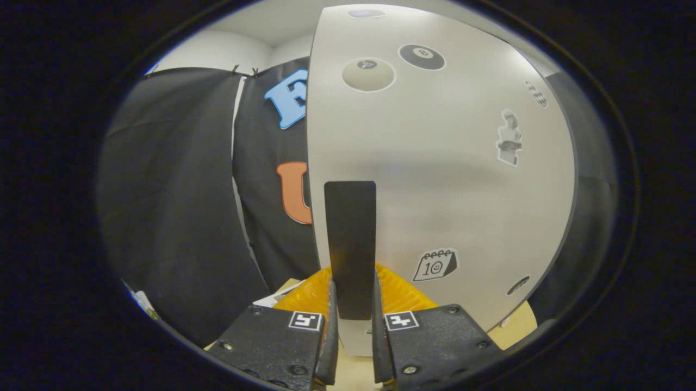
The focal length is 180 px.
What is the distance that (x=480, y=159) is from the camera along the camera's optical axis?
152 mm

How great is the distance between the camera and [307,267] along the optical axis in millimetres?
751

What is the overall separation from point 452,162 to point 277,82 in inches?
39.10

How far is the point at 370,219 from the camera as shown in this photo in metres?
0.118

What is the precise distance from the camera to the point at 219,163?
2.095ft

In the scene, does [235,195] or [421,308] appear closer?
[421,308]

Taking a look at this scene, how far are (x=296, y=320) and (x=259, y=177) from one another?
815 mm

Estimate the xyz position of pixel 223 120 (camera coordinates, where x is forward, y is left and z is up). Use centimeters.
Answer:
(62.2, 66.6, 45.5)

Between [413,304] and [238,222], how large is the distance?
0.900 m

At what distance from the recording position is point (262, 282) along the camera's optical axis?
0.787 metres

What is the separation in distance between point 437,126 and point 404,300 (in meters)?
0.181

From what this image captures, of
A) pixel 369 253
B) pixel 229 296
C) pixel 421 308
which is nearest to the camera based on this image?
pixel 421 308

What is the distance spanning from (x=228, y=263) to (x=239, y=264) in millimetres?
68

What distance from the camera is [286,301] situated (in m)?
0.087

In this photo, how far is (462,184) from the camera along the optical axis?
0.528ft

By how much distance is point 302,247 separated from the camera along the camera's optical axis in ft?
2.435

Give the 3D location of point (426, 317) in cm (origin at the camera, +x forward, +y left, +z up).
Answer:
(6.2, -3.7, -7.0)

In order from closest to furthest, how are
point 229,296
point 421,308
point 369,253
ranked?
point 421,308, point 369,253, point 229,296

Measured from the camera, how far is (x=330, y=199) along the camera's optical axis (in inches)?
4.62

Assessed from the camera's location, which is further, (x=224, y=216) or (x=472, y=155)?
(x=224, y=216)

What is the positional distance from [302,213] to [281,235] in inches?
7.27

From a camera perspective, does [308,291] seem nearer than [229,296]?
Yes

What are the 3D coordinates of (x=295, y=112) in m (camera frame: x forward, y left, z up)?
(0.681, 0.264, 0.448)
